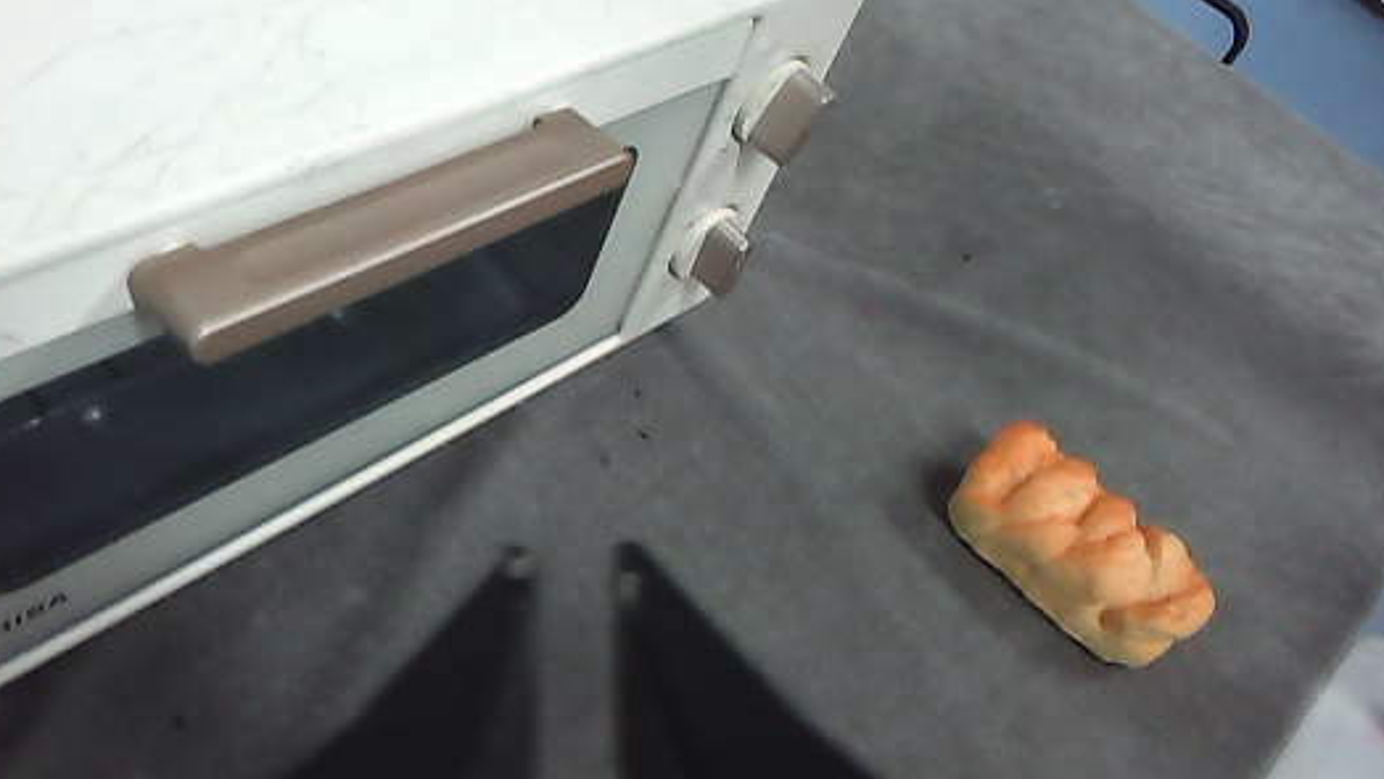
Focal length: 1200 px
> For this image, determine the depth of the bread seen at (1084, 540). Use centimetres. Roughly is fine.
48 centimetres
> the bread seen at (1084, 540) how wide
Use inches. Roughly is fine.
2 inches
